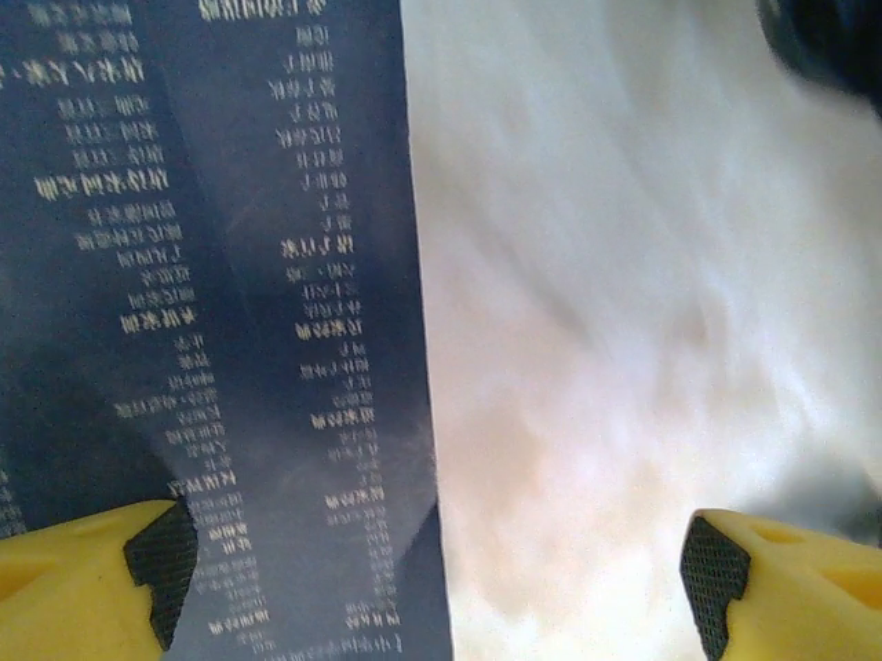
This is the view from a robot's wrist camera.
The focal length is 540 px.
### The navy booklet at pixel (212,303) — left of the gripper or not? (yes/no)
Yes.

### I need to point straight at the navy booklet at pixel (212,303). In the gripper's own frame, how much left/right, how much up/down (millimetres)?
Left by 39 mm, then up by 36 mm.

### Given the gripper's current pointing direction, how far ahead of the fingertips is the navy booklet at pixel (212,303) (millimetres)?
Approximately 16 mm.

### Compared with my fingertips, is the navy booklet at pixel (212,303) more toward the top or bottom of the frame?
Top.

